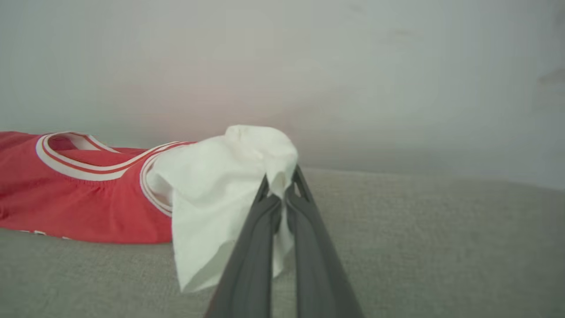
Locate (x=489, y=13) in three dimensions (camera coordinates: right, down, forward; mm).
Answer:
(218, -150, 212)

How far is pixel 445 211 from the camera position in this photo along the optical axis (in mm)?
177

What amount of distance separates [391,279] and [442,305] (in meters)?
0.03

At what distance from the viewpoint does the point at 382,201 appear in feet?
0.62

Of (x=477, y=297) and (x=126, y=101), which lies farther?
(x=126, y=101)

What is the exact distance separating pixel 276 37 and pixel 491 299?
303 mm

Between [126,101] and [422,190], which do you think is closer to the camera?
[422,190]

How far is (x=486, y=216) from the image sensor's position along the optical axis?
0.563ft

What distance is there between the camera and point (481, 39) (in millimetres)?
230

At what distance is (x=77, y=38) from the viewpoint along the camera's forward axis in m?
0.28

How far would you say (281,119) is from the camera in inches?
13.62

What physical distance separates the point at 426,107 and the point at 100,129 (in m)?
0.57

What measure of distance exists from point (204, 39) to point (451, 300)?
343 mm

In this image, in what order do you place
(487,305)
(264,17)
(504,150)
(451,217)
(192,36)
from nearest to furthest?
(487,305) < (451,217) < (264,17) < (192,36) < (504,150)

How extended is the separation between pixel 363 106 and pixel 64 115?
0.55 metres

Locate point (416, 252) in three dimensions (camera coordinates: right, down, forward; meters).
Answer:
(0.098, 0.070, 0.153)

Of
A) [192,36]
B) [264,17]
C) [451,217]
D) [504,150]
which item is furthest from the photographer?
[504,150]

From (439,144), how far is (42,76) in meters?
0.67

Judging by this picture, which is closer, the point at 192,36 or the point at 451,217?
the point at 451,217

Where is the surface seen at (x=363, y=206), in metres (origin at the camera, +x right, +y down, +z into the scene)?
(0.071, 0.043, 0.186)

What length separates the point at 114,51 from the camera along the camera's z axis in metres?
0.29

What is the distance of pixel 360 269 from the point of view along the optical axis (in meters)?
0.15

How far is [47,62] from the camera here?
0.32 m
